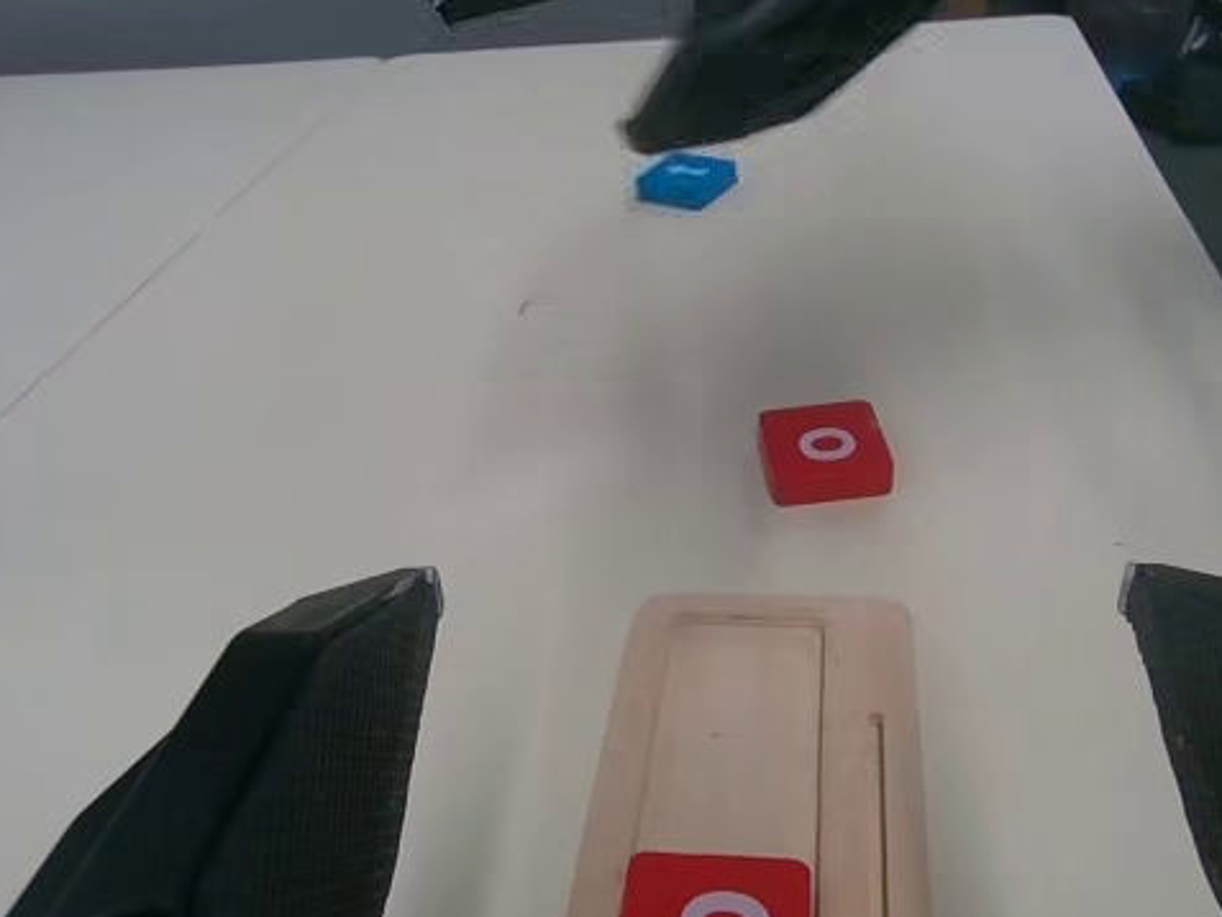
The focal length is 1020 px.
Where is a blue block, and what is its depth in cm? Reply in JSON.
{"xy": [690, 178], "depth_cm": 40.3}
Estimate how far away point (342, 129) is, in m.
0.515
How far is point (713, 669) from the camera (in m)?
0.210
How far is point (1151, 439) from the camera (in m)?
0.263
